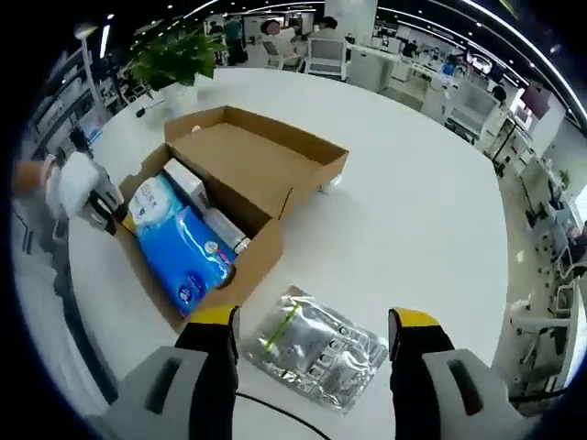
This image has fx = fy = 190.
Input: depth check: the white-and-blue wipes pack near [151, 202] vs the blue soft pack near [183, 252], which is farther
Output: Farther: the white-and-blue wipes pack
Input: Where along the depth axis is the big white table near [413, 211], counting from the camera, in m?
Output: Roughly 0.320 m.
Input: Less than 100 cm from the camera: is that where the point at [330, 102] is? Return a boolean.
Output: true
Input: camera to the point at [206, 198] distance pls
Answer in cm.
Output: Close to 26.6 cm.
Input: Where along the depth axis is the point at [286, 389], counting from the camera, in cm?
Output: Somewhere near 17.1 cm.
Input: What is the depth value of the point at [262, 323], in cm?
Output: I'd say 21.7 cm.
